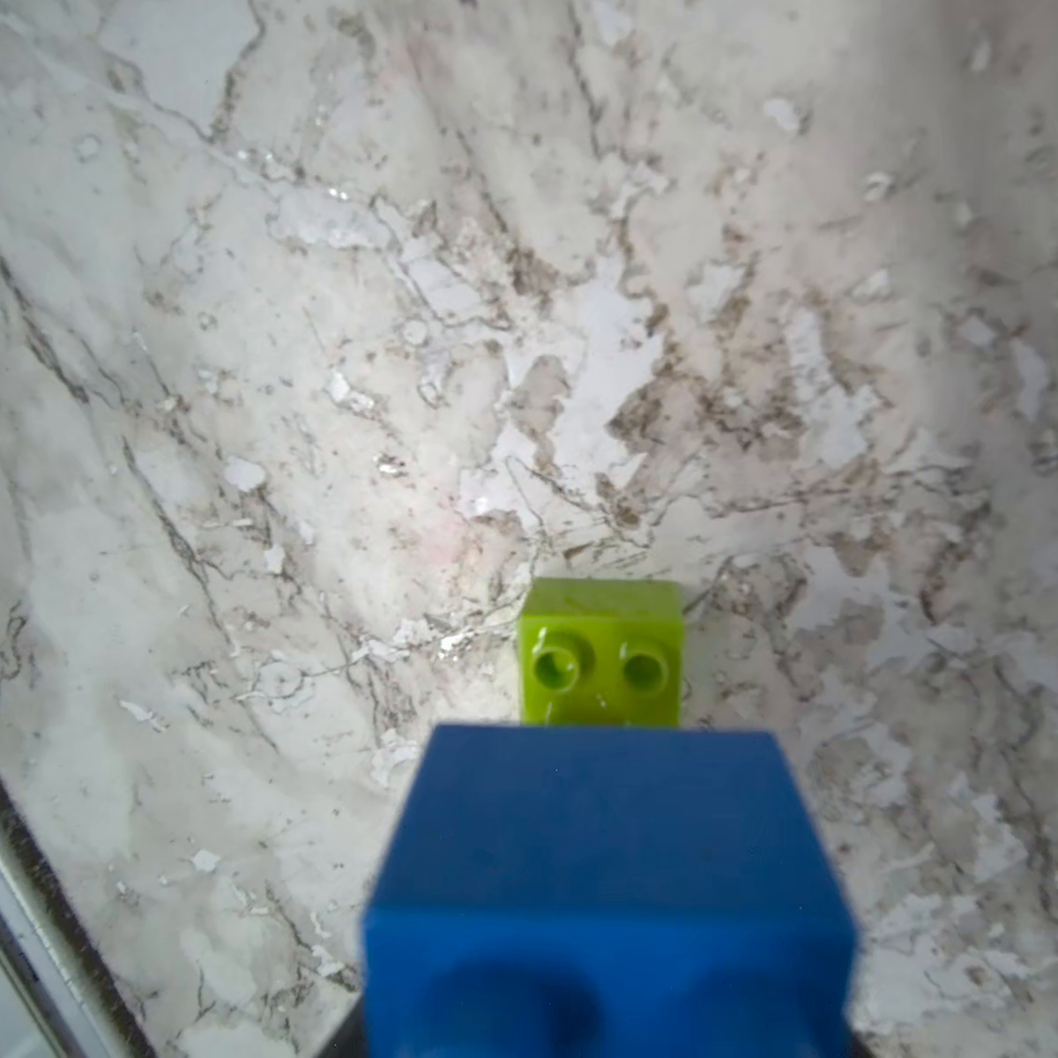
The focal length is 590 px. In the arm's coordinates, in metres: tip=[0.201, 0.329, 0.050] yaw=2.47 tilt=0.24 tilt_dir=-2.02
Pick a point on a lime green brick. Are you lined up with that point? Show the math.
Lime green brick: pixel (601, 657)
Going straight down, the gripper lands at: (588, 714)
Gap right in the image ≈ 0.003 m
Gap up in the image ≈ 0.024 m
Image right, in the arm's axes = (cos(yaw), sin(yaw)) = (cos(2.47), sin(2.47)) = (-0.783, 0.622)
Image up, in the arm's axes = (-sin(yaw), cos(yaw)) = (-0.622, -0.783)
Move = gap right × image right + gap up × image up = 0.003 × (-0.783, 0.622) + 0.024 × (-0.622, -0.783) = (-0.017, -0.017) m
Goal = tip + move = (0.201, 0.329) + (-0.017, -0.017) = (0.184, 0.312) m
Distance to move = √((-0.017)² + (-0.017)²) = 0.024 m
Lined up (within 0.02 m)? 0.024 ≥ 0.02, so no
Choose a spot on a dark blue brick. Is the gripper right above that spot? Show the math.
Dark blue brick: pixel (608, 880)
Going straight down, the gripper lands at: (588, 714)
Gap right in the image ≈ 0.004 m
Gap up in the image ≈ 0.025 m, after correcting for the viewing angle (in raw pixels, the point is below the landing spot)
Image right, in the arm's axes = (cos(yaw), sin(yaw)) = (cos(2.47), sin(2.47)) = (-0.783, 0.622)
Image up, in the arm's axes = (-sin(yaw), cos(yaw)) = (-0.622, -0.783)
Move = gap right × image right + gap up × image up = 0.004 × (-0.783, 0.622) + 0.025 × (-0.622, -0.783) = (-0.019, -0.017) m
Goal = tip + move = (0.201, 0.329) + (-0.019, -0.017) = (0.182, 0.312) m
Distance to move = √((-0.019)² + (-0.017)²) = 0.025 m
Lined up (within 0.02 m)? 0.025 ≥ 0.02, so no
